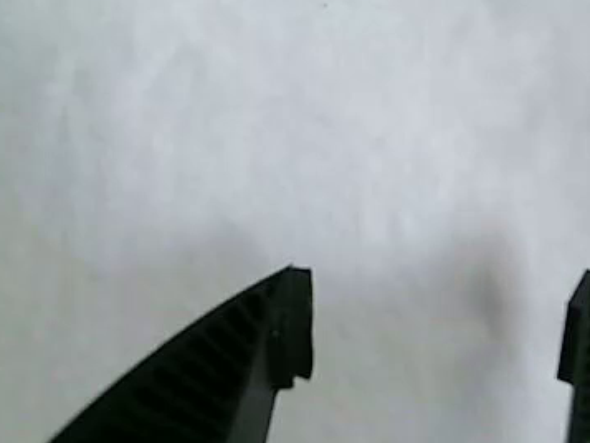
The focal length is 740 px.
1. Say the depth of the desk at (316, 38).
Around 15.5 centimeters
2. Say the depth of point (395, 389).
Around 14.1 centimeters
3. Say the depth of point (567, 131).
Around 14.1 centimeters
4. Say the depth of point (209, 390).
Around 10.3 centimeters
